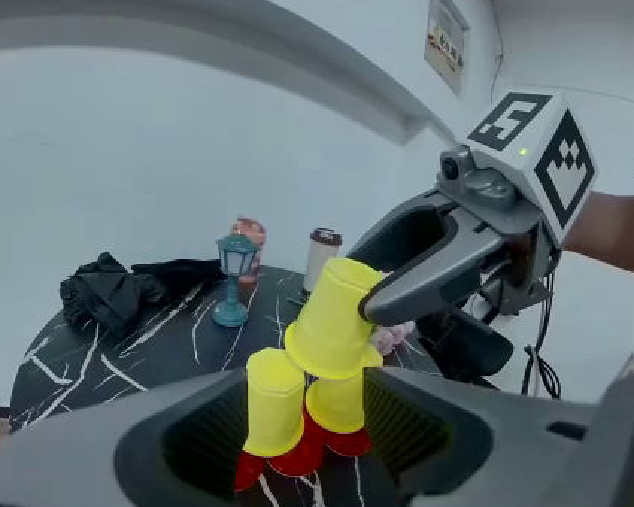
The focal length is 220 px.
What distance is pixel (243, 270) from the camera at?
16.1in.
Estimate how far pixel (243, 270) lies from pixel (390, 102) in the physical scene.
39.2in.
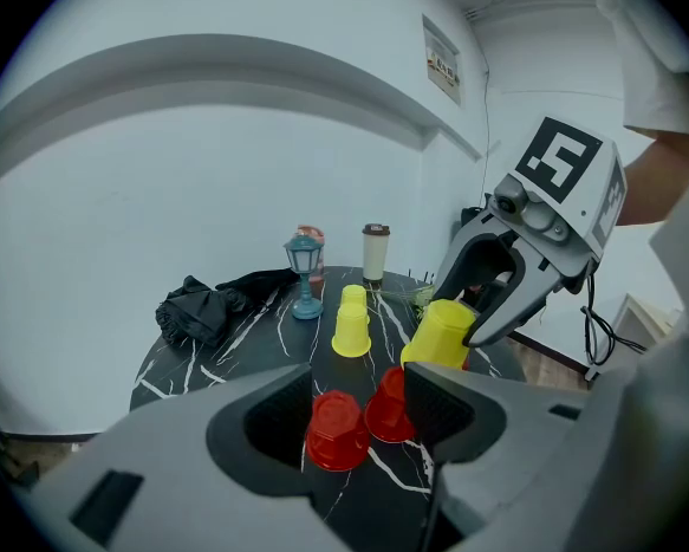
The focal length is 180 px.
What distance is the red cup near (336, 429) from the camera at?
4.8in.
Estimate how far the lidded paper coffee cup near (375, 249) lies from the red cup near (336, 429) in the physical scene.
19.0in.
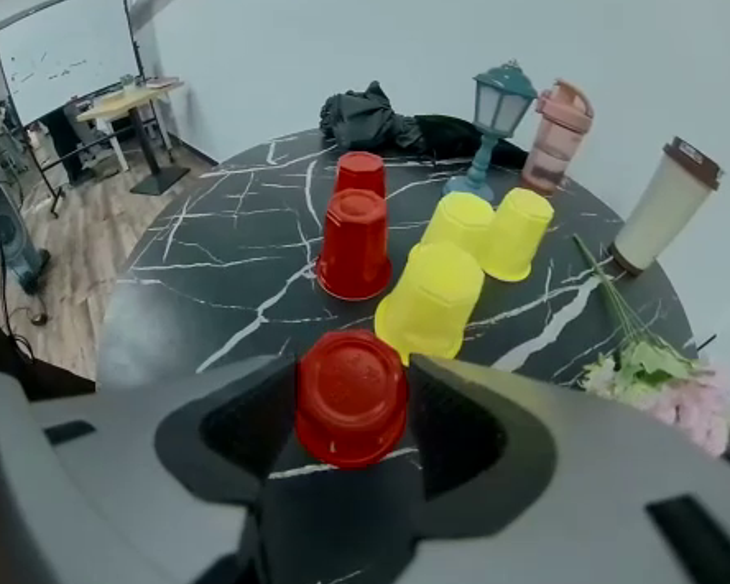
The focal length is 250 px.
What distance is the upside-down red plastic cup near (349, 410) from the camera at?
3.7in.
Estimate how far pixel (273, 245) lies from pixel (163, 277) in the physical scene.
4.9in.
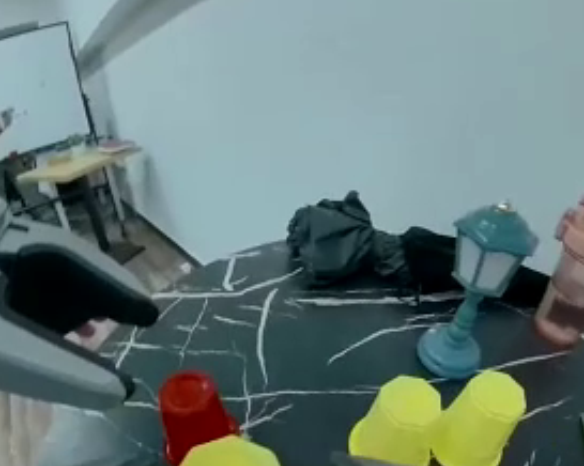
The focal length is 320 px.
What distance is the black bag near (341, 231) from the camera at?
19.8in.
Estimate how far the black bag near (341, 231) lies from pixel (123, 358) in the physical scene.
14.2in.
